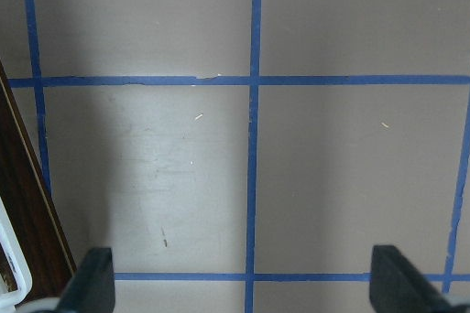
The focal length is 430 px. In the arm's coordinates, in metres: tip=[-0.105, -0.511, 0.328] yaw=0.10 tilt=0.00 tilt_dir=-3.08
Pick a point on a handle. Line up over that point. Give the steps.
Handle: pixel (0, 301)
Where the gripper would land: (228, 126)
Offset right in the picture: about -0.189 m
Offset up in the picture: about -0.117 m
Picture right, in the arm's axes = (cos(yaw), sin(yaw)) = (cos(0.10), sin(0.10)) = (0.995, 0.100)
Picture up, in the arm's axes = (-sin(yaw), cos(yaw)) = (-0.100, 0.995)
Move = offset right * picture right + offset up * picture up = -0.189 * (0.995, 0.100) + (-0.117) * (-0.100, 0.995) = (-0.176, -0.135) m
Target = tip + move = (-0.105, -0.511) + (-0.176, -0.135) = (-0.281, -0.646) m
Distance to move = sqrt((-0.176)^2 + (-0.135)^2) = 0.222 m
Lined up before the move (within 0.02 m)? 0.222 >= 0.02, so no
